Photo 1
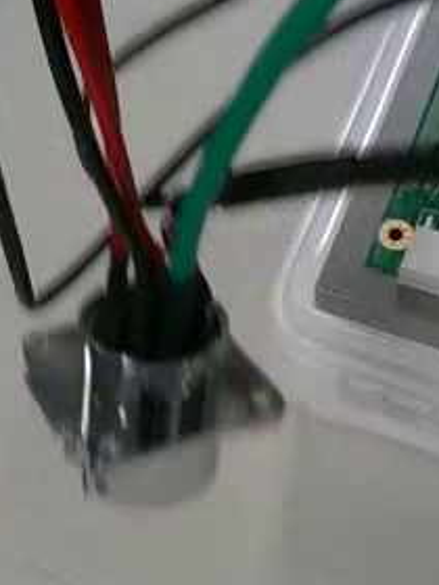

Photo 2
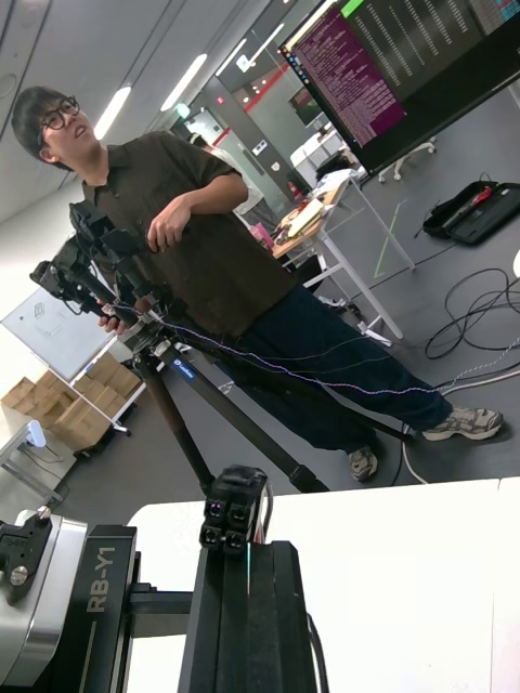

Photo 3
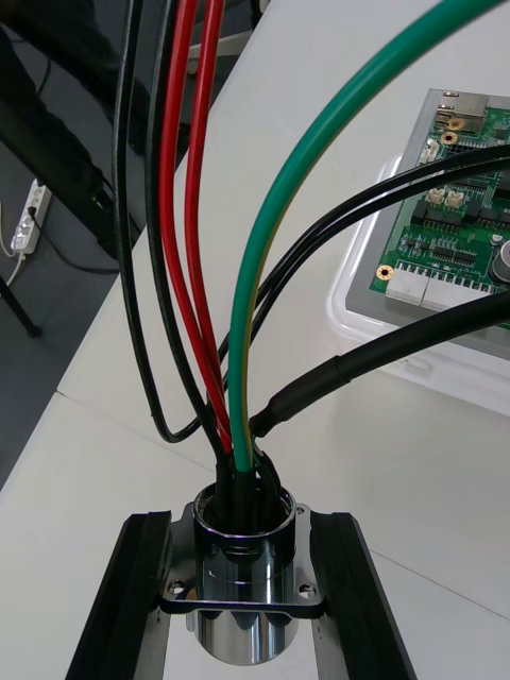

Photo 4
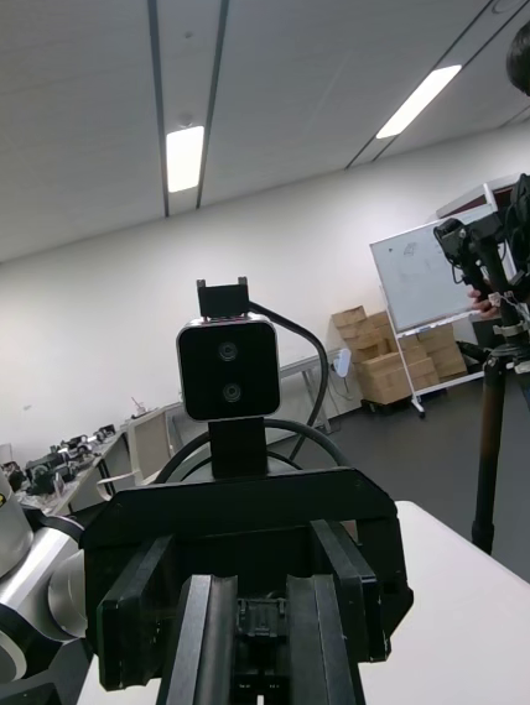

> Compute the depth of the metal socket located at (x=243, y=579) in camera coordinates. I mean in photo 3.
9.4 cm.
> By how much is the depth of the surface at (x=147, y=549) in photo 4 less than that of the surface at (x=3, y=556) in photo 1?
19.2 cm.
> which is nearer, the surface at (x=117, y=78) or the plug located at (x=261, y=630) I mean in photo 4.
The plug located at (x=261, y=630).
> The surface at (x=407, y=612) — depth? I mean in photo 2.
42.5 cm.
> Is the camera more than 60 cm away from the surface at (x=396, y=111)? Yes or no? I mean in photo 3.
No.
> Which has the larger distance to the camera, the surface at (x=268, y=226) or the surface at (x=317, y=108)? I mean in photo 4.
The surface at (x=268, y=226).
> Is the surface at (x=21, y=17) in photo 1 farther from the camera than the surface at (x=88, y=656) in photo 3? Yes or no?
Yes.
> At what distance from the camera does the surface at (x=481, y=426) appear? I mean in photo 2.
138.4 cm.
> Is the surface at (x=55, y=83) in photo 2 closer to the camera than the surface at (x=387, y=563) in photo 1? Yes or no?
No.
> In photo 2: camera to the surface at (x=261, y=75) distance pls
460.5 cm.
